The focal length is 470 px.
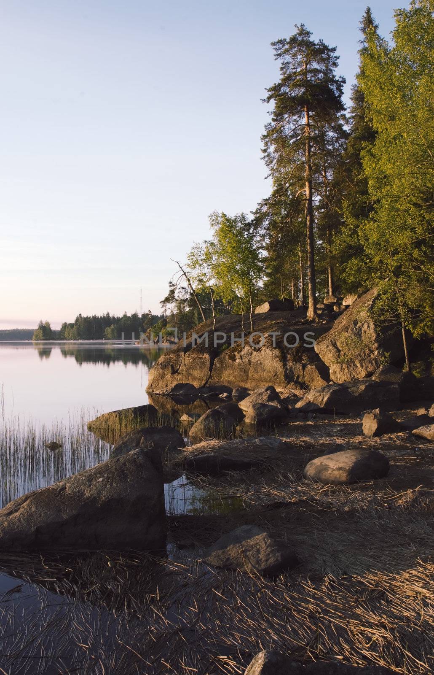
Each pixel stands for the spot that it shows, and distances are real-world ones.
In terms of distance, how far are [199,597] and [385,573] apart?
1810 millimetres

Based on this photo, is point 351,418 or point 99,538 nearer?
point 99,538

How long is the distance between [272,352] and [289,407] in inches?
257

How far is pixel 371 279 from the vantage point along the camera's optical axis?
1933 centimetres

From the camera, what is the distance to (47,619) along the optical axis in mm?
4215

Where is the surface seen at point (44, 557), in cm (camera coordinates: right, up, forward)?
(-198, -253, 537)

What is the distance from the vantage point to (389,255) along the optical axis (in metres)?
17.4

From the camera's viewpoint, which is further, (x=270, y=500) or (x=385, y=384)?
(x=385, y=384)

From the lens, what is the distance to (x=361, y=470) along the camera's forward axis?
24.6 feet

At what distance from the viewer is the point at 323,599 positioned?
4.16 metres

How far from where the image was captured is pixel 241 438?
1148cm

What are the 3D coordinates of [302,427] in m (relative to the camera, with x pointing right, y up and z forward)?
(2.45, -2.56, 13.33)

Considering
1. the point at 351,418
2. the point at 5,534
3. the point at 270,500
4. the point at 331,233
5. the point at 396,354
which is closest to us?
the point at 5,534

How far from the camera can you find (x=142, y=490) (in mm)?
5789

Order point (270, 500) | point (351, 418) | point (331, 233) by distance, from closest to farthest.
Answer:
point (270, 500) < point (351, 418) < point (331, 233)

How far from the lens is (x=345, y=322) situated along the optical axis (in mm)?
19719

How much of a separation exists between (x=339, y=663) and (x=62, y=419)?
51.5 feet

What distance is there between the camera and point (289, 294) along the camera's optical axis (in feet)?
186

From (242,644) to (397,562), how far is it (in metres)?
1.94

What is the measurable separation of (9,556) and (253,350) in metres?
18.9

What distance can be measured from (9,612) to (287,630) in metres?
2.57

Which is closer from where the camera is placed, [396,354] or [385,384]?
[385,384]

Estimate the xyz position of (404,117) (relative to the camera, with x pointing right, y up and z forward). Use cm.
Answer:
(623, 730, 1552)
